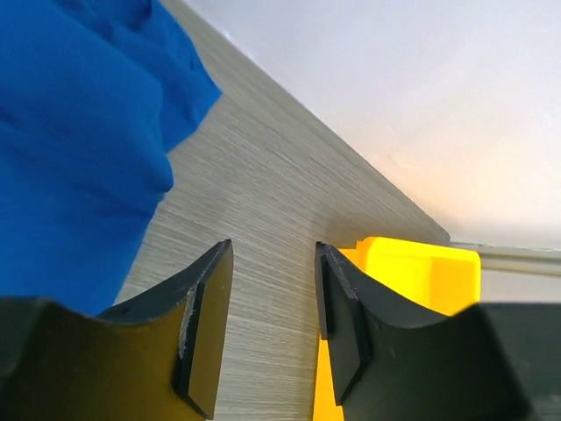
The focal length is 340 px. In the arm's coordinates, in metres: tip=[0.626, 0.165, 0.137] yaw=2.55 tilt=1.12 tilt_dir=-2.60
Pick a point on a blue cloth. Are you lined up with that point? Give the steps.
Blue cloth: at (73, 166)
Where the gripper would land if lowered straight down: (164, 245)
Error right in the picture: about -0.062 m
Error up in the picture: about 0.044 m
Picture right, in the arm's axes = (cos(yaw), sin(yaw)) = (cos(2.55), sin(2.55)) = (-0.830, 0.558)
Picture up, in the arm's axes = (-sin(yaw), cos(yaw)) = (-0.558, -0.830)
Move = error right * picture right + error up * picture up = -0.062 * (-0.830, 0.558) + 0.044 * (-0.558, -0.830) = (0.027, -0.071) m
Target = tip + move = (0.626, 0.165) + (0.027, -0.071) = (0.653, 0.094) m
Length of the move = sqrt(0.027^2 + (-0.071)^2) = 0.076 m
Lined up (within 0.02 m)? 0.076 >= 0.02, so no
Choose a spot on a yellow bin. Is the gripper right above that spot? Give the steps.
Yellow bin: at (436, 276)
Where the gripper would land if lowered straight down: (164, 245)
Error right in the picture: about 0.377 m
Error up in the picture: about -0.045 m
Picture right, in the arm's axes = (cos(yaw), sin(yaw)) = (cos(2.55), sin(2.55)) = (-0.830, 0.558)
Picture up, in the arm's axes = (-sin(yaw), cos(yaw)) = (-0.558, -0.830)
Move = error right * picture right + error up * picture up = 0.377 * (-0.830, 0.558) + (-0.045) * (-0.558, -0.830) = (-0.288, 0.248) m
Target = tip + move = (0.626, 0.165) + (-0.288, 0.248) = (0.338, 0.413) m
Length of the move = sqrt((-0.288)^2 + 0.248^2) = 0.380 m
Lined up (within 0.02 m)? 0.380 >= 0.02, so no
